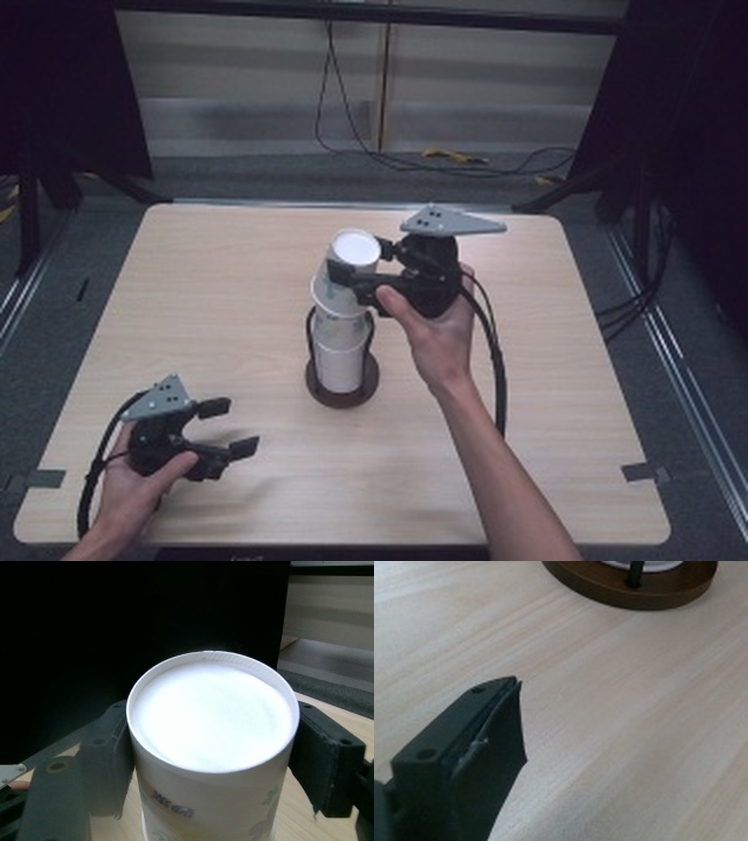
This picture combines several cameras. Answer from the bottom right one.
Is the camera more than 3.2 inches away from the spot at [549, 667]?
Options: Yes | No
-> Yes
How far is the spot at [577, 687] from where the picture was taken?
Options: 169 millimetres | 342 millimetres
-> 169 millimetres
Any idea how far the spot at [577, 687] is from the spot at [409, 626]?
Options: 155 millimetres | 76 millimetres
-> 76 millimetres
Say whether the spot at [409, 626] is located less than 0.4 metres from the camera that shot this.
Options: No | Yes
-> Yes
